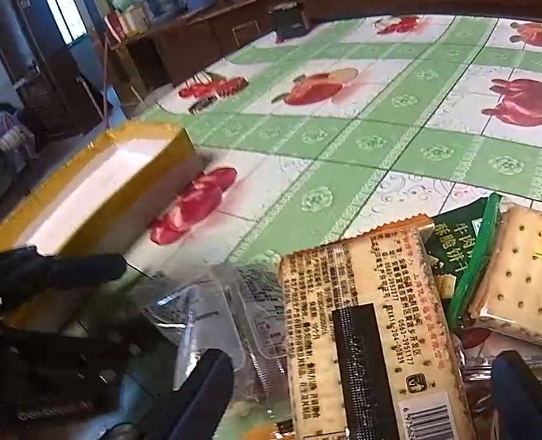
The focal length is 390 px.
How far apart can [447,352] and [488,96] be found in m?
0.261

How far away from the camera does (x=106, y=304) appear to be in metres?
0.255

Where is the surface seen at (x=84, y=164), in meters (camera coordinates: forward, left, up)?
(0.412, 0.220, 0.066)

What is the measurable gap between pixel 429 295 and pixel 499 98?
0.240 meters

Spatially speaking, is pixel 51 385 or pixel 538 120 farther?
pixel 538 120

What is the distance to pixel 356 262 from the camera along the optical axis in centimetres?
14.0

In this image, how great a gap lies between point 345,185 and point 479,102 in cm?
14.3

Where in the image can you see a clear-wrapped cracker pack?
[372, 358]

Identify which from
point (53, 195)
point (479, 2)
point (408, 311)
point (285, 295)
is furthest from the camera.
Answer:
point (479, 2)

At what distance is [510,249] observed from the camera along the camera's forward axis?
0.391 feet

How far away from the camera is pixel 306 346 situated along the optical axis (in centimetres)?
12.6

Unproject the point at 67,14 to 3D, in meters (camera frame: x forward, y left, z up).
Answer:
(3.806, 2.635, 2.487)

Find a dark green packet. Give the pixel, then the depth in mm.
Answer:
[461,235], 157 mm

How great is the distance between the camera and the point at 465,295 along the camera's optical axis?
12.8 cm

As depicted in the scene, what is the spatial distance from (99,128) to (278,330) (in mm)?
3850

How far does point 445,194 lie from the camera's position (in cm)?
21.2

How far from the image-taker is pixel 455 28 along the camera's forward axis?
0.414m

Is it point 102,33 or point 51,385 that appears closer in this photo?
point 51,385

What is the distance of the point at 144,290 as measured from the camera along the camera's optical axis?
0.249 m
